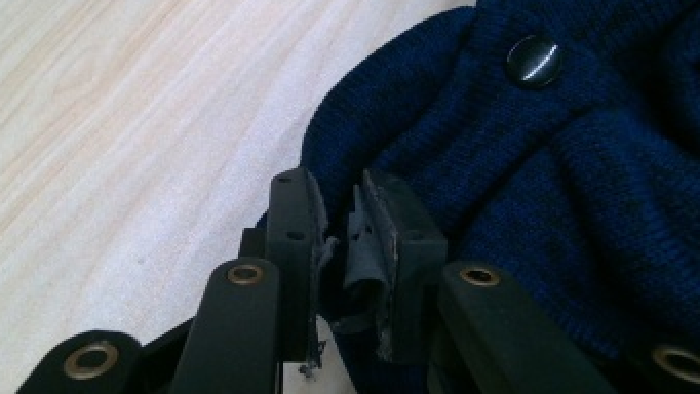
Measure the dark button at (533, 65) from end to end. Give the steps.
Real size ≈ 1.1 cm
Edges: (533, 35), (533, 87)
Apparent size = 87 − 35 = 52 px
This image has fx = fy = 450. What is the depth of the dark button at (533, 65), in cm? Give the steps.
Distance = focal length × real size ÷ apparent size = 450 × 1.1 ÷ 52 = 9.5 cm
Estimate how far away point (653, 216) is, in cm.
7.7
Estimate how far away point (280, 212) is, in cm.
8.7
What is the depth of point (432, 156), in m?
0.10
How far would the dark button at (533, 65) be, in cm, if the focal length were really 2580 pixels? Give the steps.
Distance = focal length × real size ÷ apparent size = 2580 × 1.1 ÷ 52 = 54.6 cm
